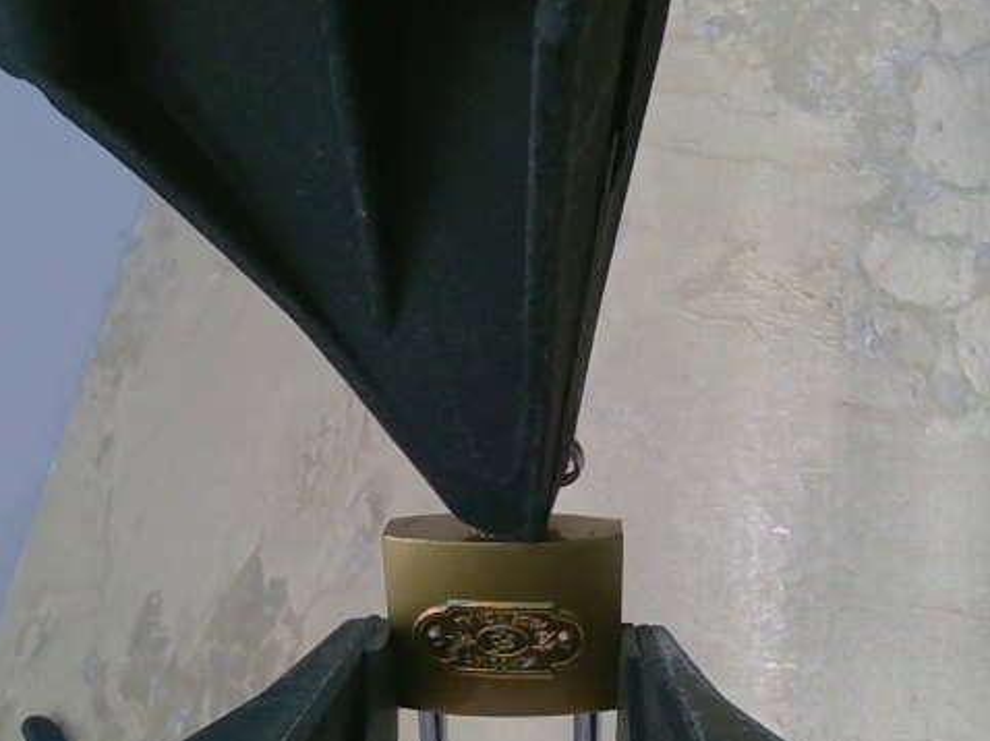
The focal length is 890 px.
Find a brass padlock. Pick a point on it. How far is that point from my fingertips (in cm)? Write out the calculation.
Where the fingertips would meet: pixel (510, 644), depth ≈ 14.8 cm
Brass padlock: pixel (504, 615), depth ≈ 13.3 cm
Ahead = object depth - fingertip depth = 13.3 - 14.8 = -1.5 cm
Right of the fingertips ≈ 0.0 cm
Down from the fingertips ≈ -0.7 cm
Total distance = sqrt(ahead^2 + right^2 + down^2) = sqrt((-1.5)^2 + 0.0^2 + (-0.7)^2) = 1.7 cm
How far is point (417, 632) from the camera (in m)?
0.136
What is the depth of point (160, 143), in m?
0.100
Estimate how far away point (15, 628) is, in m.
0.574
